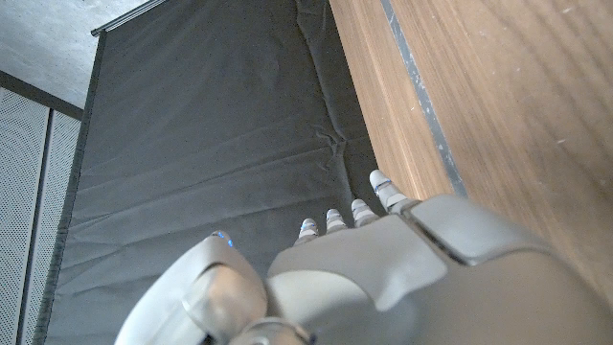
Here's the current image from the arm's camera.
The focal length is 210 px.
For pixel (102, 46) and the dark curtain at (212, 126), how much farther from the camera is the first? Around 0.348 m deeper.
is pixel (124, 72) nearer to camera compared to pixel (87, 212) no
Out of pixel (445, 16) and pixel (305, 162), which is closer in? pixel (445, 16)
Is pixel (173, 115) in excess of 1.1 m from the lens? no
